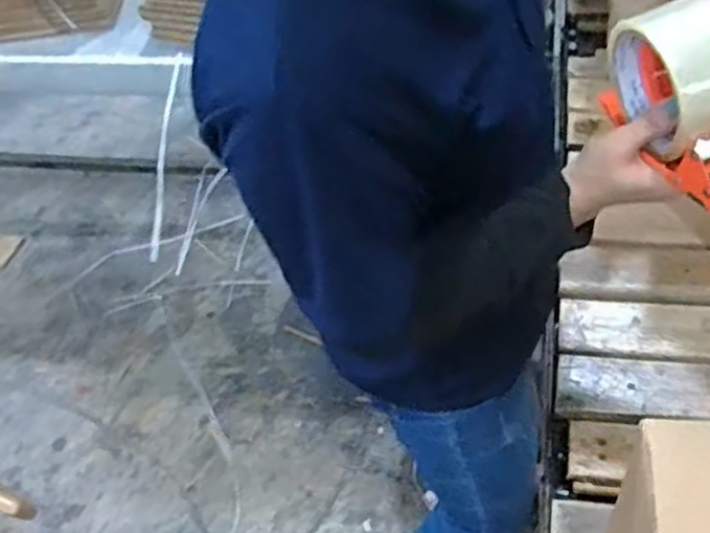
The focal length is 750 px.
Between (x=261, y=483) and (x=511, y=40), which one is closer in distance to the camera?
(x=511, y=40)

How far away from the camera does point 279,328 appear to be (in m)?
1.87

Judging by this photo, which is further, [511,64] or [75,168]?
[75,168]

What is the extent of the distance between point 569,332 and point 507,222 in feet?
1.78

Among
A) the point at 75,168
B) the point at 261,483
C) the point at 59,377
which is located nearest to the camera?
the point at 261,483

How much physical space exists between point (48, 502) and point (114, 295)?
52.8cm

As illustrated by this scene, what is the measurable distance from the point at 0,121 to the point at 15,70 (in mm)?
189

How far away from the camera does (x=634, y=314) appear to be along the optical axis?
3.364ft

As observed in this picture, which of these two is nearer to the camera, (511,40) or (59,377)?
(511,40)

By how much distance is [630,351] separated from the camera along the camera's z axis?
98.8 cm

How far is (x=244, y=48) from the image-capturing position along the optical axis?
0.45 m

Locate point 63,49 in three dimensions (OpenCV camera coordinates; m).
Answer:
(-0.554, -0.420, 1.557)

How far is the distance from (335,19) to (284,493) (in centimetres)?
131.8

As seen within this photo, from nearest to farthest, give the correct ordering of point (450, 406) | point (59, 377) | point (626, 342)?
point (450, 406) → point (626, 342) → point (59, 377)

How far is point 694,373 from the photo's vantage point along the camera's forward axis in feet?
3.11

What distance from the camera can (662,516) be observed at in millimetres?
396

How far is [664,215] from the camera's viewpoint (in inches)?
42.22

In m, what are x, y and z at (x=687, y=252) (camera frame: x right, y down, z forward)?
(0.493, -0.020, 1.050)

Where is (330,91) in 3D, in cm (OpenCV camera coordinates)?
(-1.3, -10.4, 45.1)

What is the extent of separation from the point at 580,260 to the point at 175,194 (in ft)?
4.18

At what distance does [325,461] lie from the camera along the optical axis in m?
1.63

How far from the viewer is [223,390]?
1792 millimetres

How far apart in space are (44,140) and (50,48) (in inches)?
45.00
